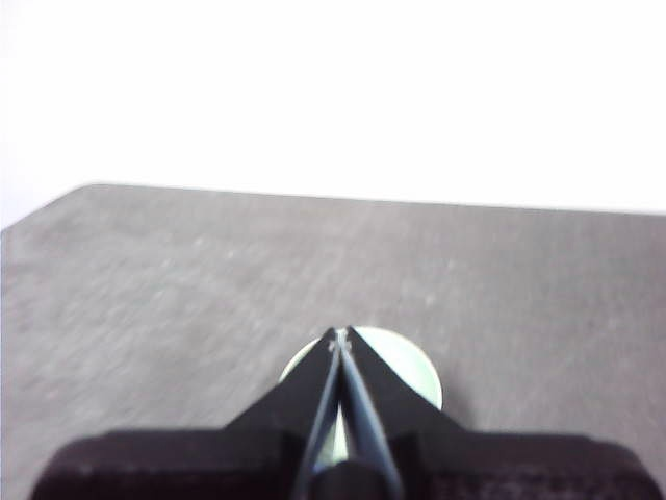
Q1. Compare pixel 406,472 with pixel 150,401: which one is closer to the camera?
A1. That would be pixel 406,472.

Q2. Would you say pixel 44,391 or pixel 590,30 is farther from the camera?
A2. It's pixel 590,30.

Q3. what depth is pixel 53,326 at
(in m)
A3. Roughly 0.636 m.

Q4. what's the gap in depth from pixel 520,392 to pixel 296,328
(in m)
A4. I'd say 0.114 m.

